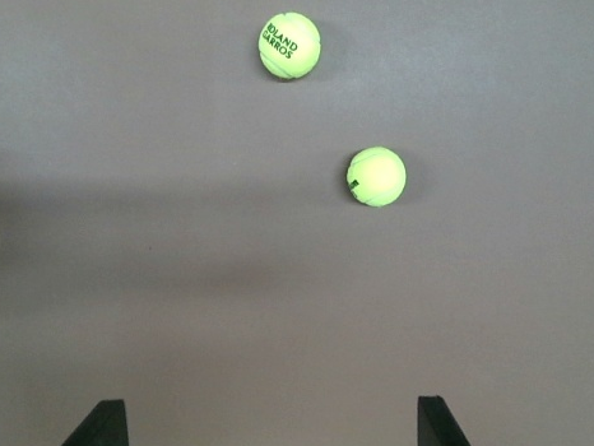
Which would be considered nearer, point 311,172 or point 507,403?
point 311,172

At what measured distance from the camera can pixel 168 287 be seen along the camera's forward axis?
641 mm

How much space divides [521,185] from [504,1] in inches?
8.42

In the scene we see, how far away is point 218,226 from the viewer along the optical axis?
0.62 metres

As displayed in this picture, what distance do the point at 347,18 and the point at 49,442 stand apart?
69.4 cm

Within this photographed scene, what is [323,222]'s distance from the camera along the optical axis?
0.62 meters

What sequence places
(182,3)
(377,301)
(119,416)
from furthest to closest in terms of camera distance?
(377,301)
(182,3)
(119,416)

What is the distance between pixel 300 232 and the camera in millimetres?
620

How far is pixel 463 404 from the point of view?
66.2cm

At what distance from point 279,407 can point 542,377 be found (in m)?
0.36

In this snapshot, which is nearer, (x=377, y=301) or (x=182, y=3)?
(x=182, y=3)

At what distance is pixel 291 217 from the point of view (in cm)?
61.6

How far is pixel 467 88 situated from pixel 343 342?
1.156 feet

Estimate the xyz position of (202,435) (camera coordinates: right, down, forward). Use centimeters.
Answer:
(-13.2, 29.6, 68.5)

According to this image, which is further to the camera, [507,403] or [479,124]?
[507,403]

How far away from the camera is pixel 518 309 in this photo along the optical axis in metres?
0.63

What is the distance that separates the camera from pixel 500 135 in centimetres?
58.7

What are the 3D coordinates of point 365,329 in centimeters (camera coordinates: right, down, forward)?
(8.9, 14.0, 64.4)

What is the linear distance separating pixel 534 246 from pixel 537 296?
6.7 centimetres

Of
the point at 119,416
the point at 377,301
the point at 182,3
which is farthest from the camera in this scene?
the point at 377,301

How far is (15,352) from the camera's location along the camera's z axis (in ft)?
2.19

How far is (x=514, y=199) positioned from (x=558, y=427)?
0.33 metres

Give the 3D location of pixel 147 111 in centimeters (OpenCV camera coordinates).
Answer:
(-18.0, -13.4, 59.5)
